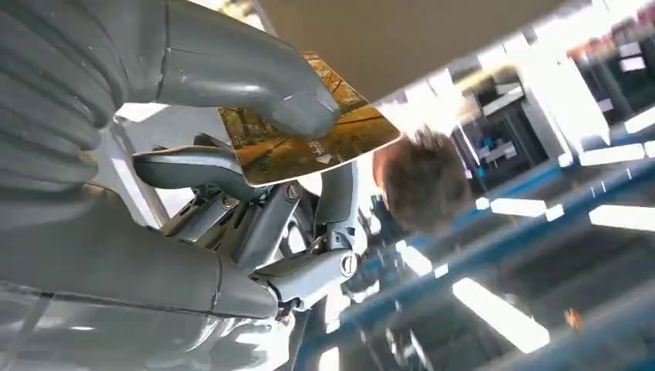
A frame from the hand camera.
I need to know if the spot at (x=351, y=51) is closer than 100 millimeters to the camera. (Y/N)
N

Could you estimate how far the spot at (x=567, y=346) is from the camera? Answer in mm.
The camera is 2080 millimeters from the spot at (x=567, y=346).

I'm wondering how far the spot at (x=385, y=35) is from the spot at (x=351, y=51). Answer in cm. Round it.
About 4 centimeters.

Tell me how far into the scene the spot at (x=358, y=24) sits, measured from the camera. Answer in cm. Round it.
Maybe 33 centimeters.

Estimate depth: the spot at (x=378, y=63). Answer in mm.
306 millimeters, roughly.

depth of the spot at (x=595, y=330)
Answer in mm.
Somewhere near 2067 millimeters.

